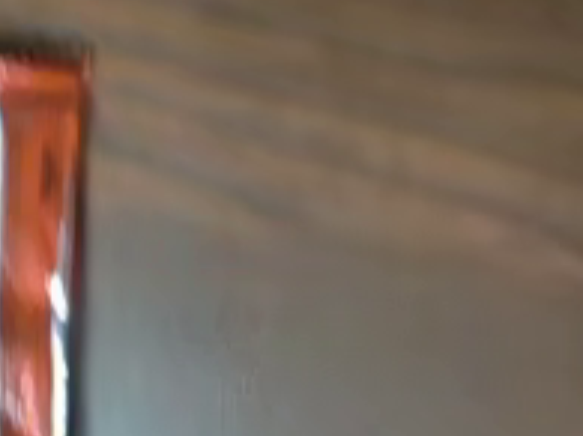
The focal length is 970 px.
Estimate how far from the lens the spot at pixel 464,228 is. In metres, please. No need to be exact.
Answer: Maybe 0.29 metres.
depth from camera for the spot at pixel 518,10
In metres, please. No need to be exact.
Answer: I'd estimate 0.29 metres.
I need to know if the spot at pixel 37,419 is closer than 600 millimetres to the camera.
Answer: yes
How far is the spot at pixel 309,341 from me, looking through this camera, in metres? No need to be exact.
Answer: 0.29 metres.
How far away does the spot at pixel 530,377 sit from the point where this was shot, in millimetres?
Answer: I'd say 294 millimetres.
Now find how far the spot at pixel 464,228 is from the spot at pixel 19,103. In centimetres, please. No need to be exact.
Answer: It's about 13 centimetres.
